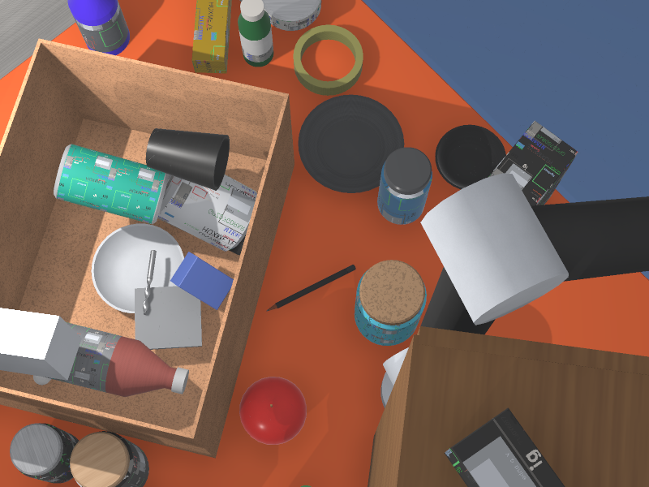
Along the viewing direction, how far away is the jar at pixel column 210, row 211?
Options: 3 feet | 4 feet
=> 4 feet
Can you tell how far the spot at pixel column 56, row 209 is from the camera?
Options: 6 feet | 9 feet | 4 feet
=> 4 feet
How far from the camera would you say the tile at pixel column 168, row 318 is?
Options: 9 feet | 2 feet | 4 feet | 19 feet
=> 4 feet
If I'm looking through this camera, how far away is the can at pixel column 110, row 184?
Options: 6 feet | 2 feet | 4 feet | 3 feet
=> 4 feet
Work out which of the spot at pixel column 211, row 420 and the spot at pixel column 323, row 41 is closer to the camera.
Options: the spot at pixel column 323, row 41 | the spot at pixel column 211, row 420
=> the spot at pixel column 211, row 420
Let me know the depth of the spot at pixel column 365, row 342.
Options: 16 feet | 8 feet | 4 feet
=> 4 feet
